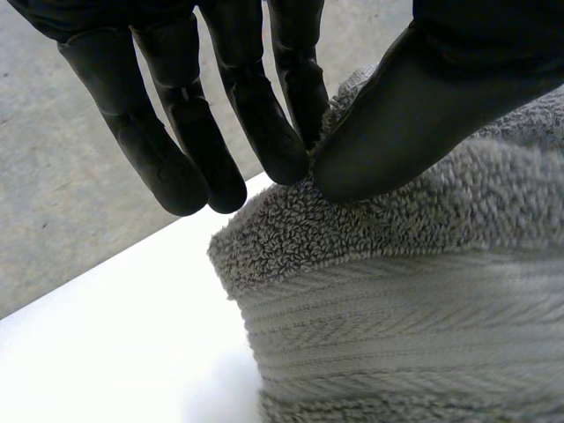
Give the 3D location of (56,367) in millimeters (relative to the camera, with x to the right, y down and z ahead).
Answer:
(-241, 164, 366)

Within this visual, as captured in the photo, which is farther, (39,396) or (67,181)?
(67,181)

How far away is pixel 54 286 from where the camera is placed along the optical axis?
574mm

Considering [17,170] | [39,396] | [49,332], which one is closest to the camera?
[39,396]

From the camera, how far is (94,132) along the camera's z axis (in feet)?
1.882

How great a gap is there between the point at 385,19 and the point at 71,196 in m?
0.824

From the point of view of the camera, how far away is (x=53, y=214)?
0.560 metres

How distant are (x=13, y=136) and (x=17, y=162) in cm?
4.0

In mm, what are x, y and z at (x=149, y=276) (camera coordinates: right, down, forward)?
(-188, 87, 485)

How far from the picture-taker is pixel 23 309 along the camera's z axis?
0.547 m

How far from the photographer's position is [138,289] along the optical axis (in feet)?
1.512

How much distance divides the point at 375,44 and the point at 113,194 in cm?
71.3

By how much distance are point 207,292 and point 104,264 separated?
30.2 cm

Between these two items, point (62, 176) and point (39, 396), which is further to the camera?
point (62, 176)

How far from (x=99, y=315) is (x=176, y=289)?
0.109 meters

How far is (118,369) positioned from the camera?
0.326 metres

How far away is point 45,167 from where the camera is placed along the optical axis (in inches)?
21.45

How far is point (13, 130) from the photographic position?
0.517 meters

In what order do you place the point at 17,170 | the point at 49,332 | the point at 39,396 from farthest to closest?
the point at 17,170
the point at 49,332
the point at 39,396

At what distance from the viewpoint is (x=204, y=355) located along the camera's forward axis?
0.987ft

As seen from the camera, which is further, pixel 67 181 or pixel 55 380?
pixel 67 181

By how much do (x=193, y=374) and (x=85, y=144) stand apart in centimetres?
45.5

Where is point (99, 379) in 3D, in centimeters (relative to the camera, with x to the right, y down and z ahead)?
(-17.4, 15.6, 32.4)
